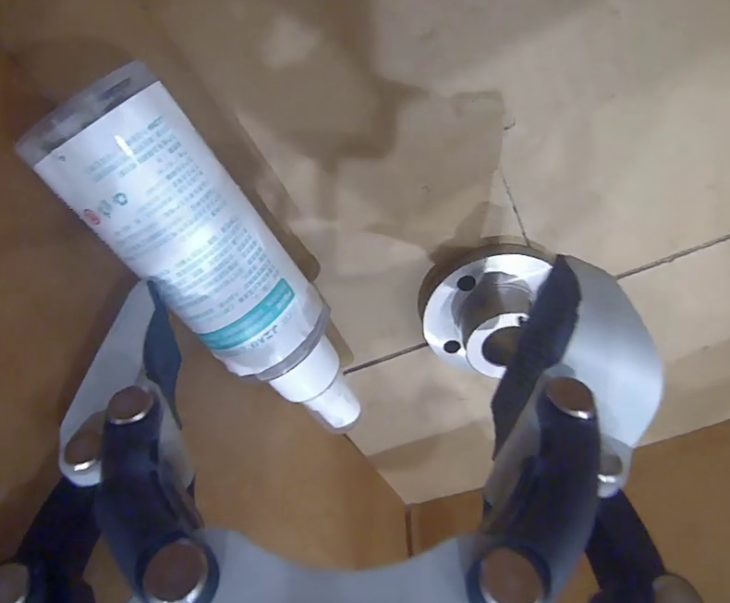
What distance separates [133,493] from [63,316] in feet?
0.212

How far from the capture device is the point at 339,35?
0.117 m

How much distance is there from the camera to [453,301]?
6.45 inches

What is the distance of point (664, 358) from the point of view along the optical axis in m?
0.192

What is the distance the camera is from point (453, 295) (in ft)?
0.533

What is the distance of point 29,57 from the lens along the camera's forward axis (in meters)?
0.119

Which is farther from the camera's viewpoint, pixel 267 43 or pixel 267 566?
pixel 267 43

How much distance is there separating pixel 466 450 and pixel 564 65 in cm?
18.6

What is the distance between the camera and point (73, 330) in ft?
0.374

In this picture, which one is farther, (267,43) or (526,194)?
(526,194)

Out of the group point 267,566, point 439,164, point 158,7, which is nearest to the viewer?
point 267,566

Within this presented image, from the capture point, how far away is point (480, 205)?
150mm

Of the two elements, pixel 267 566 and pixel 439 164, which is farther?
pixel 439 164

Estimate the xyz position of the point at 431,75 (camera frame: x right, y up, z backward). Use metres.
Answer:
(0.018, 0.065, -0.124)

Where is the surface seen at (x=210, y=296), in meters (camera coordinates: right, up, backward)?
(-0.045, 0.001, -0.126)

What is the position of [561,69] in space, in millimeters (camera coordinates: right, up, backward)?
(56, 66, -122)

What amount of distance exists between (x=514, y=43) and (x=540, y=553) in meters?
0.121

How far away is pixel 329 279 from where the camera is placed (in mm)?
169

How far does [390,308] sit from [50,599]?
133 mm

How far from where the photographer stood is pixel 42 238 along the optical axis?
0.371 feet

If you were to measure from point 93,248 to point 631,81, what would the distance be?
0.544 ft

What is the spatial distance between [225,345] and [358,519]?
0.415ft

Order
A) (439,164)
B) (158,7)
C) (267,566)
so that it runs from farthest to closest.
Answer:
(439,164) → (158,7) → (267,566)
